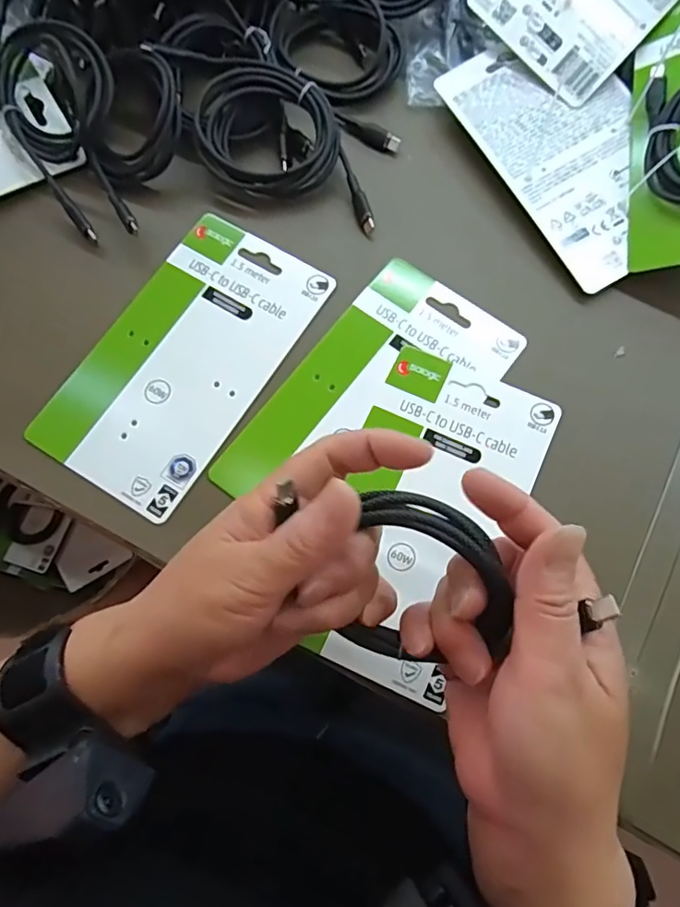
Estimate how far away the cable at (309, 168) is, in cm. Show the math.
Opposite edges: (194, 138), (361, 187)
Physical size ≈ 11.0 cm
Apparent size = sqrt((361 - 194)^2 + (187 - 138)^2) = 174 px
Focal length ≈ 550 px
Distance from the camera = focal length * physical size / apparent size = 550 * 11.0 / 174 = 34.8 cm
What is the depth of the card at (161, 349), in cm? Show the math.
Opposite edges: (269, 243), (94, 485)
Physical size ≈ 17.7 cm
Apparent size = sqrt((269 - 94)^2 + (485 - 243)^2) = 299 px
Distance from the camera = focal length * physical size / apparent size = 550 * 17.7 / 299 = 32.6 cm
